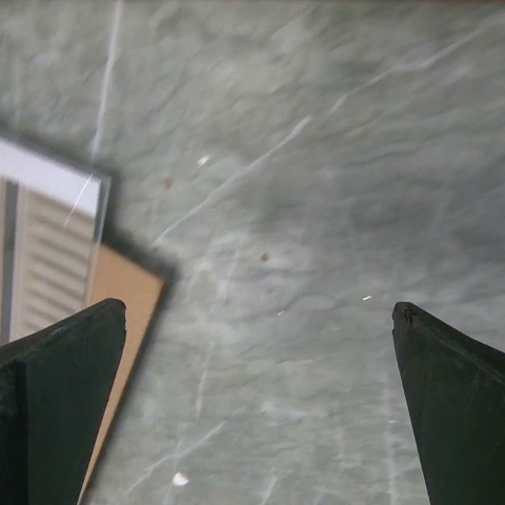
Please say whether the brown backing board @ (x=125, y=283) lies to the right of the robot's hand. no
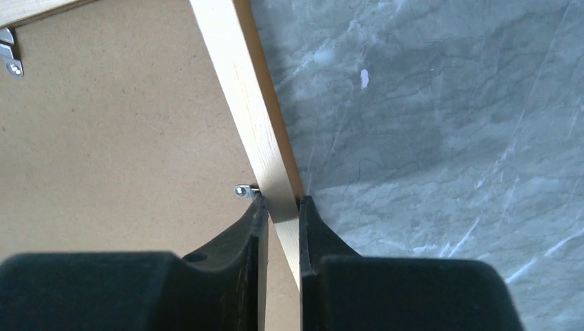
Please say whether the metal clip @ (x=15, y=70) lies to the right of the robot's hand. no
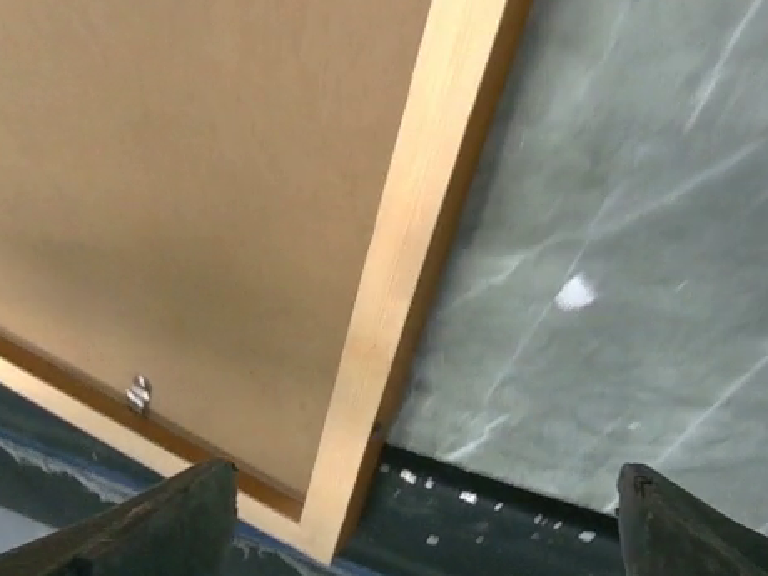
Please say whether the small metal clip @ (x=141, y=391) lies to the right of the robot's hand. no
